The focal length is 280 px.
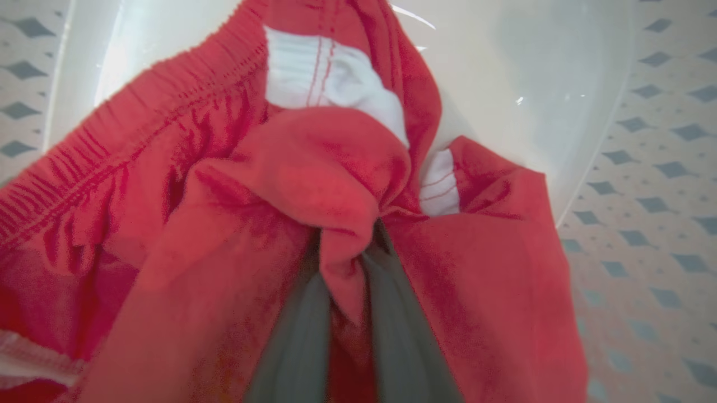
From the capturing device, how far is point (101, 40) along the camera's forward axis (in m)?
0.093

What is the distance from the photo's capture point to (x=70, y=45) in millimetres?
87

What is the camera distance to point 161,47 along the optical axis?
3.90 inches

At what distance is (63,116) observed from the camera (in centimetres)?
9.4

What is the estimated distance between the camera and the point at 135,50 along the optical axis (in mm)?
98

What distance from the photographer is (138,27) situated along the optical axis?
0.095 m

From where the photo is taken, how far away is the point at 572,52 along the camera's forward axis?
0.338ft
